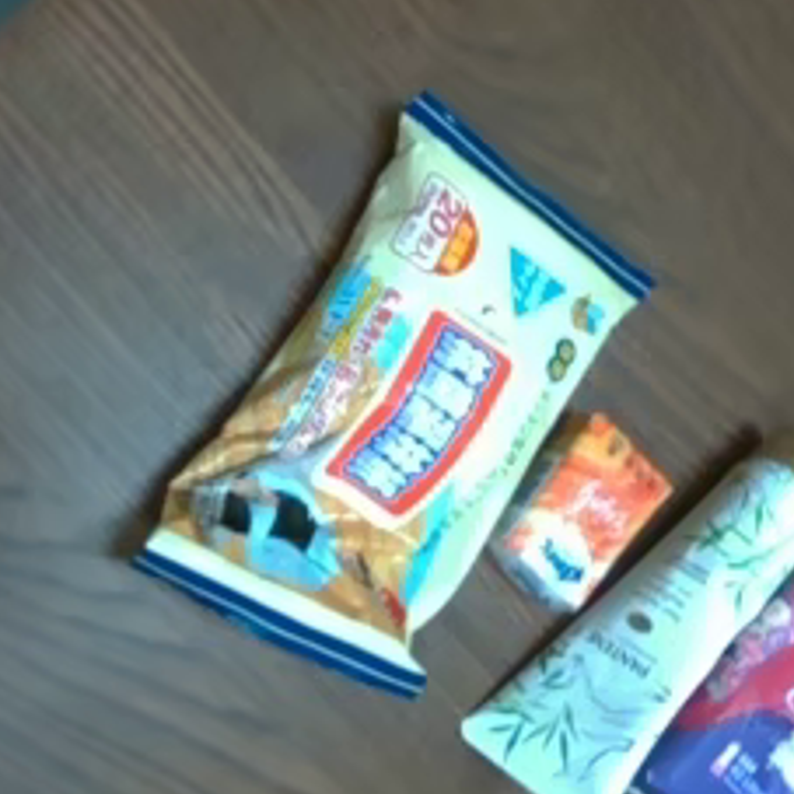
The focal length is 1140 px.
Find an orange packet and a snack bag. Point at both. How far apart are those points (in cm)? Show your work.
Orange packet: pixel (585, 508), depth ≈ 49.5 cm
Snack bag: pixel (337, 501), depth ≈ 46.6 cm
Gap in the image plane ≈ 10.7 cm
Depth gap = 49.5 - 46.6 = 2.9 cm
Straight-line distance = sqrt(gap in the image plane^2 + depth gap^2) = sqrt(10.7^2 + 2.9^2) = 11.1 cm
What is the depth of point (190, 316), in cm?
45.7
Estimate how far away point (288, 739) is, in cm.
47.8
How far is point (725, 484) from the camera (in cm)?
52.9
